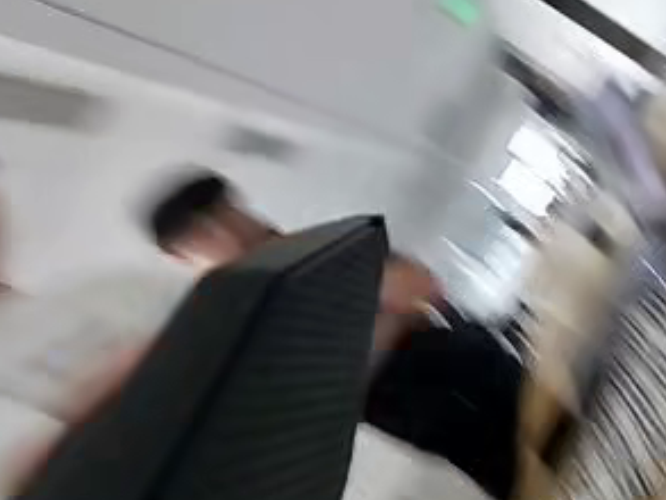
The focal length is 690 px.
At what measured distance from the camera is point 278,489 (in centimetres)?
7.5

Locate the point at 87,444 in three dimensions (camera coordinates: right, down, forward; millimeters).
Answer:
(-19, 16, 65)

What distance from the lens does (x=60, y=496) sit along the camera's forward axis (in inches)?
2.38

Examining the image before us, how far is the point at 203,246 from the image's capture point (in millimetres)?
1163

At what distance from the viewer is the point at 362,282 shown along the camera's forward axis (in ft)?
0.322

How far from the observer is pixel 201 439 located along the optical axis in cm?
6.4

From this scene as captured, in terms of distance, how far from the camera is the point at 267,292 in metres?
0.075

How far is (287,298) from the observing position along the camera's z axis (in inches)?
3.01

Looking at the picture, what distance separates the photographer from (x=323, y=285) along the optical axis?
85 mm

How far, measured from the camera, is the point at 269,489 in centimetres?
7.3
